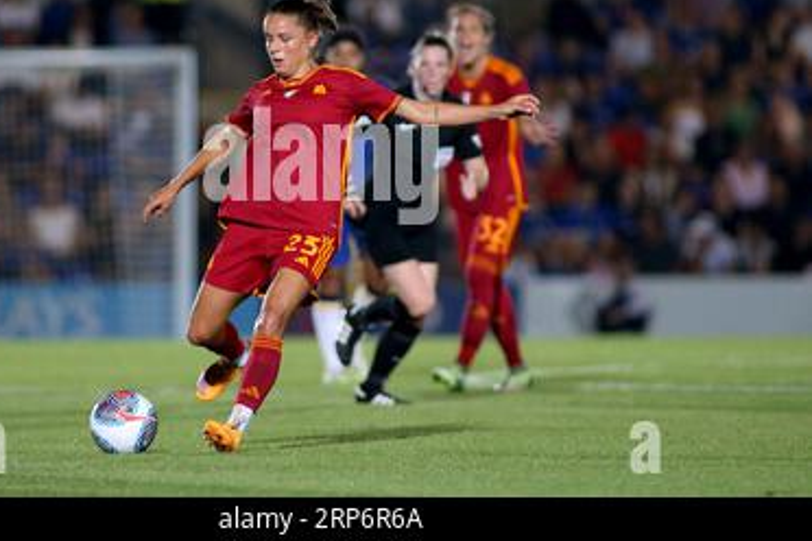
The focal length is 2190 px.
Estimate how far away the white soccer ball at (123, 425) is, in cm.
1016.4
